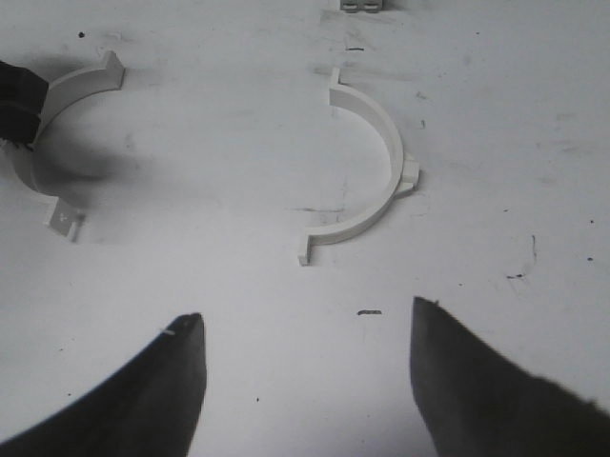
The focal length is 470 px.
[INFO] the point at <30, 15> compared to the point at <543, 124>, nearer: point at <543, 124>
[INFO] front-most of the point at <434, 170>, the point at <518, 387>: point at <518, 387>
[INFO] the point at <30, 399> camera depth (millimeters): 295
